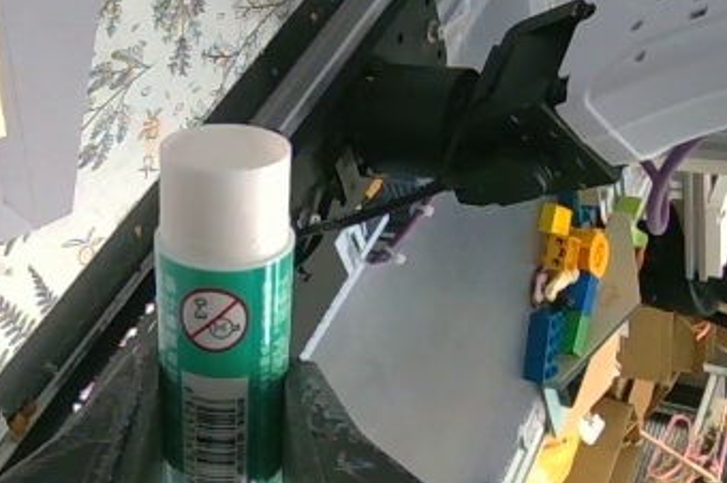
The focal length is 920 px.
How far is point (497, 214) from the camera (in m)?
0.746
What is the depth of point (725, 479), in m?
3.906
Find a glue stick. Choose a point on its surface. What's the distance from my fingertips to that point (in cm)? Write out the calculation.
Where the fingertips would meet: pixel (219, 378), depth ≈ 14.9 cm
Glue stick: pixel (225, 161), depth ≈ 11.9 cm
Ahead = object depth − fingertip depth = 11.9 − 14.9 = -3.0 cm
Right of the fingertips ≈ 0.1 cm
Down from the fingertips ≈ -3.2 cm
Total distance = √(ahead² + right² + down²) = √((-3.0)² + 0.1² + (-3.2)²) = 4.4 cm
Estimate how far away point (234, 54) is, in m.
0.443
